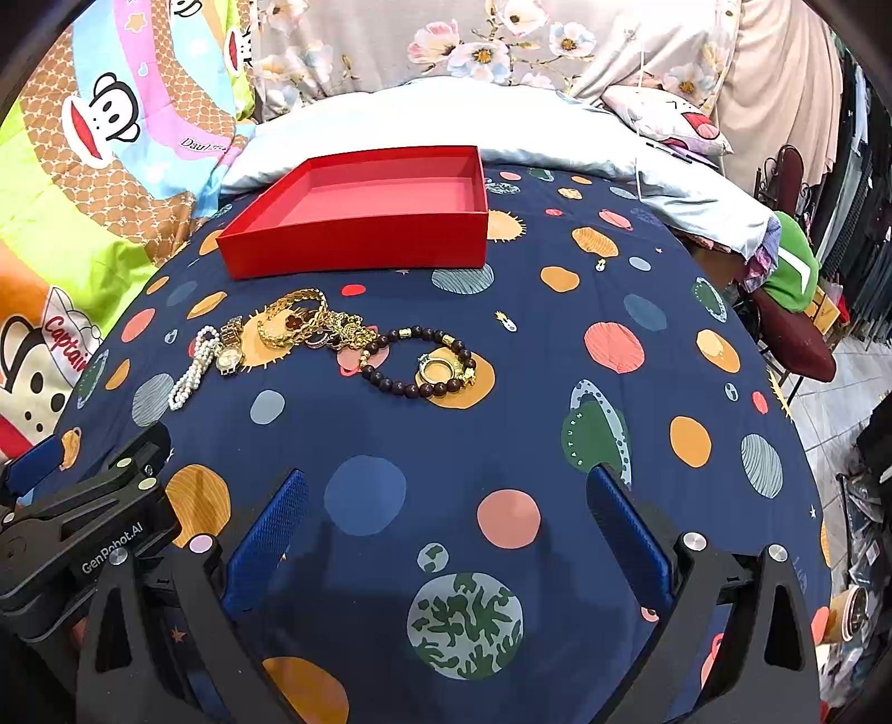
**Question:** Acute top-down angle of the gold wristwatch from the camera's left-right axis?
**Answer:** 66 degrees.

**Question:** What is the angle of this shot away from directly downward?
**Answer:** 41 degrees.

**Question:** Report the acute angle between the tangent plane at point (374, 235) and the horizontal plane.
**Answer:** 88 degrees.

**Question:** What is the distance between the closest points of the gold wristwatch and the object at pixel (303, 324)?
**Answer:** 0.015 metres.

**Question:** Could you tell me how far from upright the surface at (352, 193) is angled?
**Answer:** 89 degrees.

